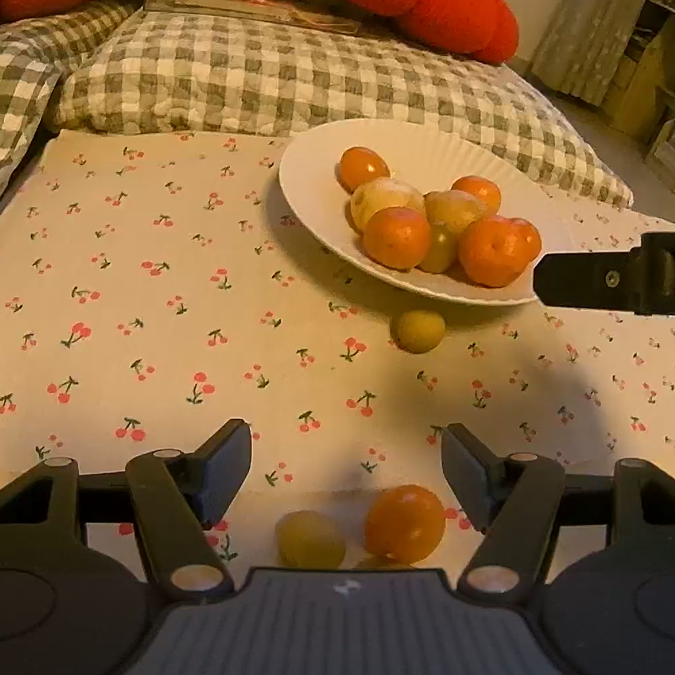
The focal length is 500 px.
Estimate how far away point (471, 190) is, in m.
0.343
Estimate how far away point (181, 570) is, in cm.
6.2
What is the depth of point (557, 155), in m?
0.477
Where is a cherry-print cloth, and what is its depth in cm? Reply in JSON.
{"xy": [145, 295], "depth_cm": 27.1}
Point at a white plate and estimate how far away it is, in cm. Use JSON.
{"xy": [430, 158], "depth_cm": 39.6}
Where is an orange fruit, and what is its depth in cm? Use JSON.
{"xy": [396, 240], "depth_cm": 27.1}
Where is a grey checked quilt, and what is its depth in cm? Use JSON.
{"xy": [164, 73], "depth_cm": 36.3}
